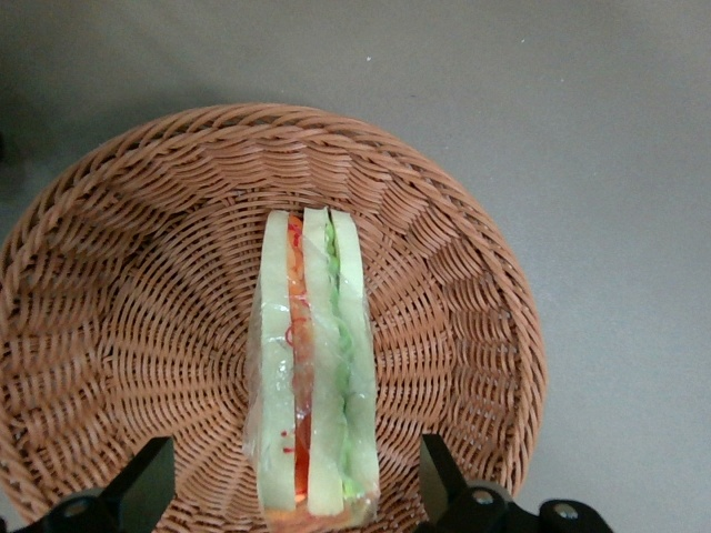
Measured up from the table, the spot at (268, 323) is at 8 cm.
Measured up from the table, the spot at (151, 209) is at 2 cm.
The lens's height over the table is 26 cm.
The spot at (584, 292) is 0 cm above the table.
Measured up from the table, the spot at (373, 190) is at 3 cm.
